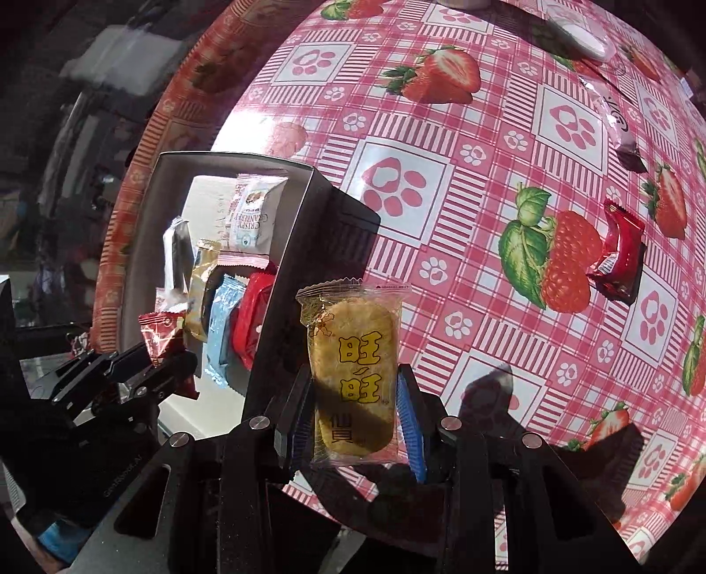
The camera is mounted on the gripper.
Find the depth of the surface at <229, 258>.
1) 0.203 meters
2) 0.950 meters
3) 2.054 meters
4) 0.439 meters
1)
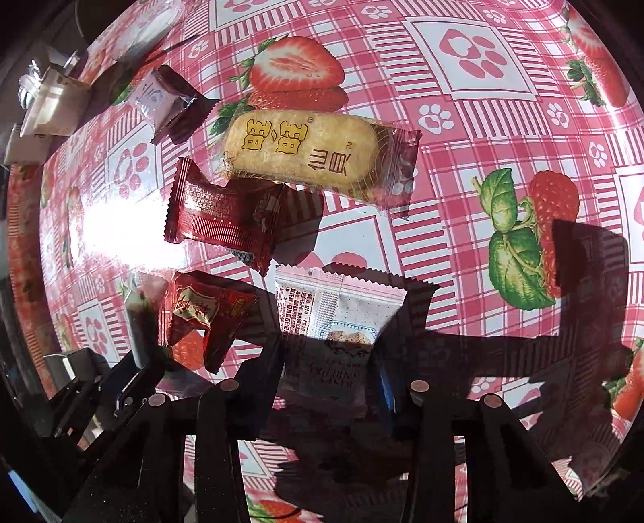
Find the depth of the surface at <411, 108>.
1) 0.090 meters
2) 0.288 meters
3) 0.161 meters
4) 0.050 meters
1)
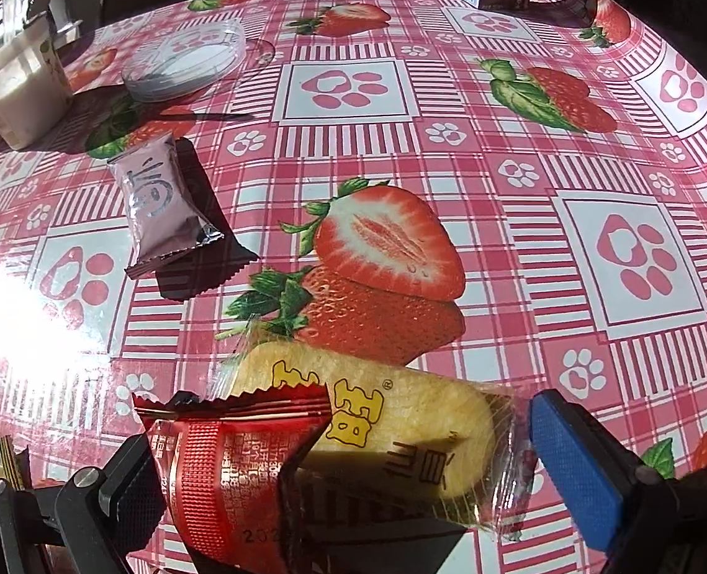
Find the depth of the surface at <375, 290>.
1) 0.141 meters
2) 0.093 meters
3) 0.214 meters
1)
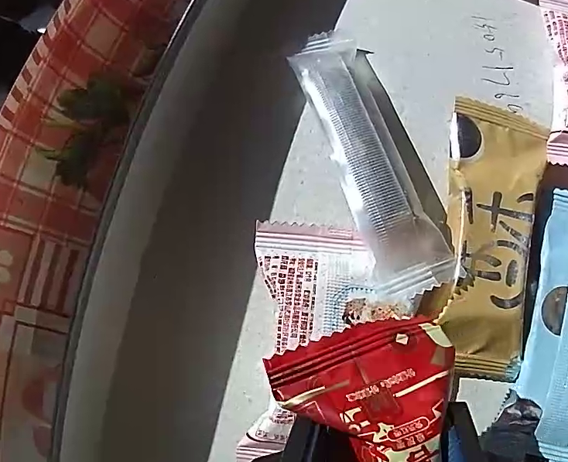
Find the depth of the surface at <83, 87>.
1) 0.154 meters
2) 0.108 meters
1)
